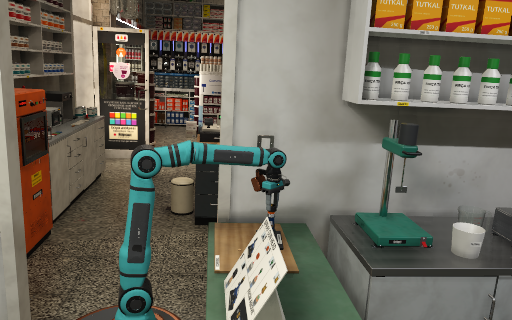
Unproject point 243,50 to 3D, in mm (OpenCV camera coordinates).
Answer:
(-61, -535, 2055)

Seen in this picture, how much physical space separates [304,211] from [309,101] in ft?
1.938

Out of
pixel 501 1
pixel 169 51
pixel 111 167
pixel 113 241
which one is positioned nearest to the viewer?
pixel 501 1

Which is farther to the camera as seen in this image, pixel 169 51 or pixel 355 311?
pixel 169 51

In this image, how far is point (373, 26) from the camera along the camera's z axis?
188.5cm

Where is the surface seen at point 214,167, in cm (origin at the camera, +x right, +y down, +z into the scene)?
(-40.9, 7.4, 414.8)

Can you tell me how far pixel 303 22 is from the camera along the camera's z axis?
2.054 m

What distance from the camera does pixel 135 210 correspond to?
5.523ft

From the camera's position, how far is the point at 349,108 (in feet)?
7.124

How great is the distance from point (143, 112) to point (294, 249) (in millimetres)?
5528

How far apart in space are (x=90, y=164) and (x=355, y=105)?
3955 millimetres

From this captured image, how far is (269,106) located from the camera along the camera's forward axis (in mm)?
2128

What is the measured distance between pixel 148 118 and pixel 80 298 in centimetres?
438.9

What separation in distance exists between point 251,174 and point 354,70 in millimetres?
729

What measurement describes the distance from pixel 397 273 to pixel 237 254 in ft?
2.176

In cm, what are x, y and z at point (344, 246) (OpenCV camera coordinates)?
(43.0, 42.0, 204.4)

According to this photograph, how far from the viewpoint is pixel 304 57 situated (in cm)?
209.1

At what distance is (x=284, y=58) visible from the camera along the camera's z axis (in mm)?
2083

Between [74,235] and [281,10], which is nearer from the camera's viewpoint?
[281,10]

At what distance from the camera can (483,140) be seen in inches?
89.96

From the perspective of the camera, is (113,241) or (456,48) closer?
(456,48)

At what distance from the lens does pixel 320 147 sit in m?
2.202

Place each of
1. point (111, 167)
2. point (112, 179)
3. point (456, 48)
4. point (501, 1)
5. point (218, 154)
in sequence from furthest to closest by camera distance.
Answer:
point (111, 167)
point (112, 179)
point (456, 48)
point (501, 1)
point (218, 154)
